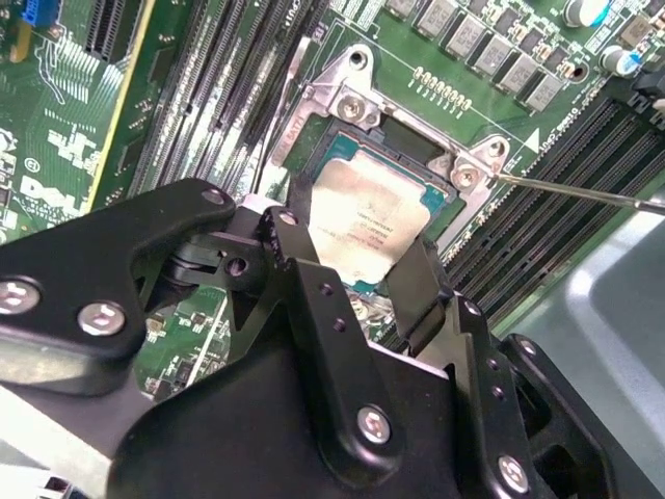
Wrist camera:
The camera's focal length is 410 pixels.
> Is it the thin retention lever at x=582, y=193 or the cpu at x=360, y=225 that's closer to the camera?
the thin retention lever
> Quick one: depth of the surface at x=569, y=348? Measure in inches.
6.2 inches
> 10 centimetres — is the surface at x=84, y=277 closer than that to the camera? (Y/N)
Y
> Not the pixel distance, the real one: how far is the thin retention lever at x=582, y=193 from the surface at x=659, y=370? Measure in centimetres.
6.7 centimetres
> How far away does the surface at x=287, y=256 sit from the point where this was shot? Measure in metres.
0.095 metres
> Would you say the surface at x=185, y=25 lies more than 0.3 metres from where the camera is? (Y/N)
N
